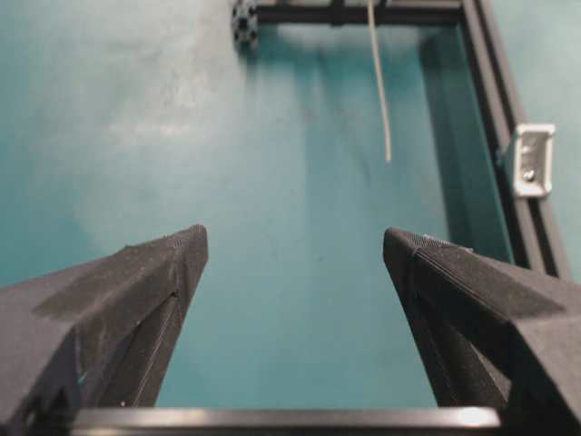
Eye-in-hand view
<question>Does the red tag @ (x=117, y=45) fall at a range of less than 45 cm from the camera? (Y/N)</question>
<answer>I don't see a red tag.</answer>
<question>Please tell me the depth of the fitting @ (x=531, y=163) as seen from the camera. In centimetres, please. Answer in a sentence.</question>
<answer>Along the camera's viewing axis, the fitting @ (x=531, y=163) is 31.3 cm out.</answer>
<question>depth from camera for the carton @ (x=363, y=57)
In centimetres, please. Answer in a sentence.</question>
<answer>No carton in view, so I can't say.</answer>
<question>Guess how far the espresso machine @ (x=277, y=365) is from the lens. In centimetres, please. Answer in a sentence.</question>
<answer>This photo doesn't show any espresso machine.</answer>
